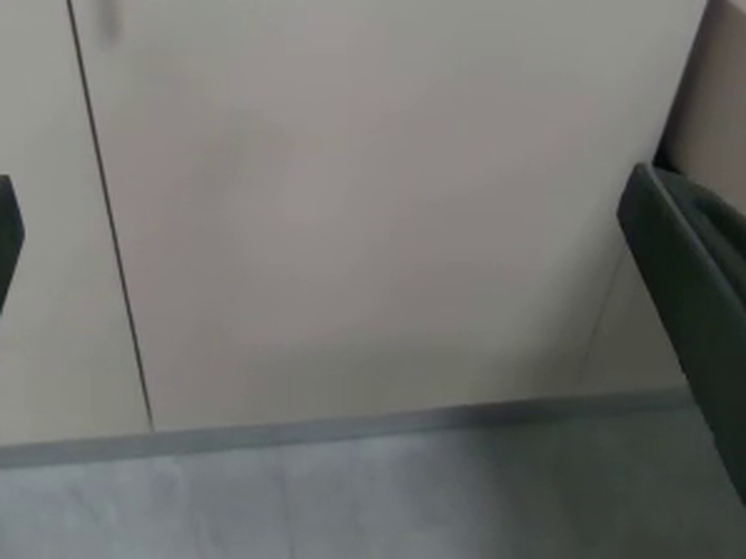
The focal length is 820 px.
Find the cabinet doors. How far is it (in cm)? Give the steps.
Location: (343, 101)
Endpoints: (93, 103), (669, 103)
Size in pixels = 669 - 93 = 576 px
Physical size ≈ 38.1 cm
Depth = focal length · physical size / size in pixels = 820 · 38.1 / 576 = 54.2 cm
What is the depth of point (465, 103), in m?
0.523
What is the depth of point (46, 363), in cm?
63.0
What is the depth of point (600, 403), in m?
0.826
